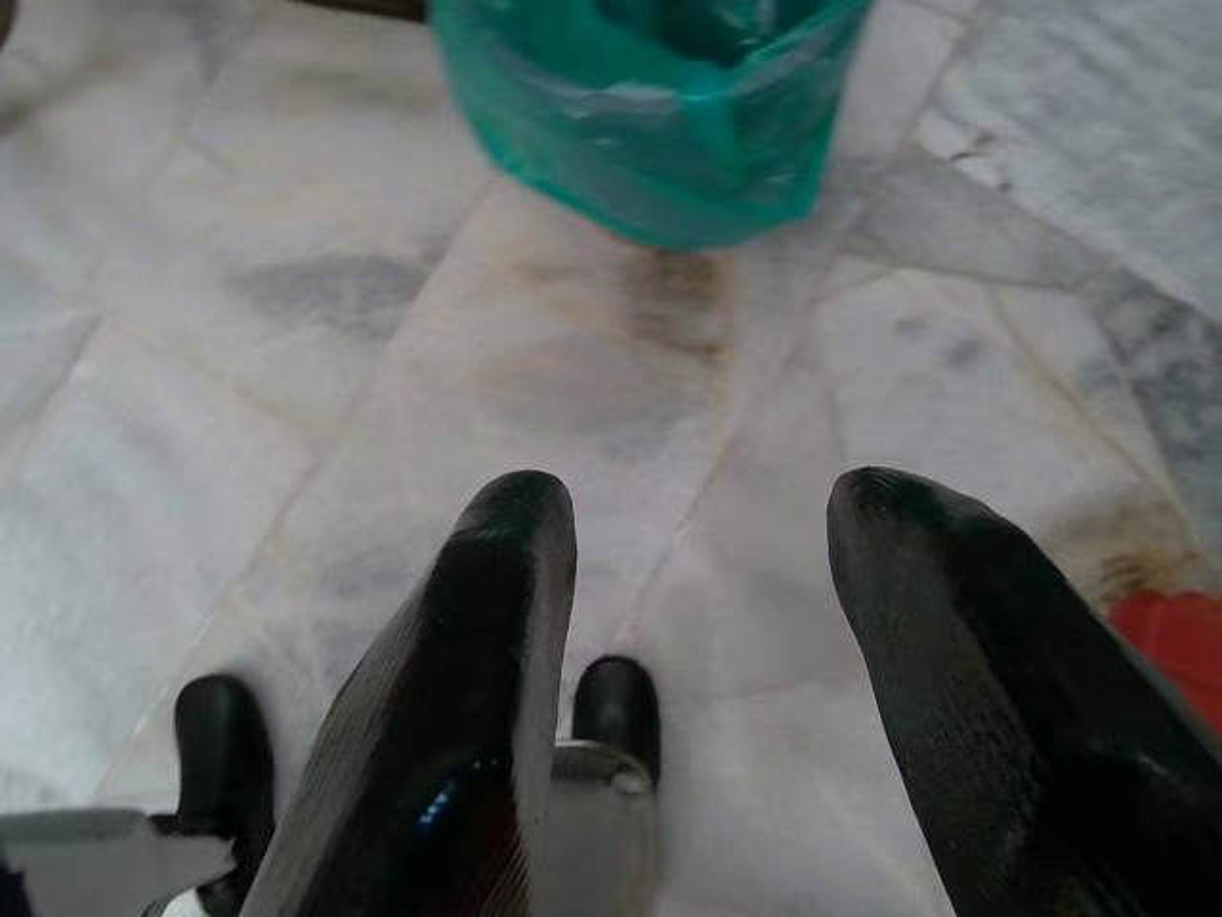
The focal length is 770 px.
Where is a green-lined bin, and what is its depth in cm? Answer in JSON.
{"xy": [650, 98], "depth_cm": 42.6}
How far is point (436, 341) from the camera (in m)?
0.706
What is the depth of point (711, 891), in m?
0.611
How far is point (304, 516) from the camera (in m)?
0.684
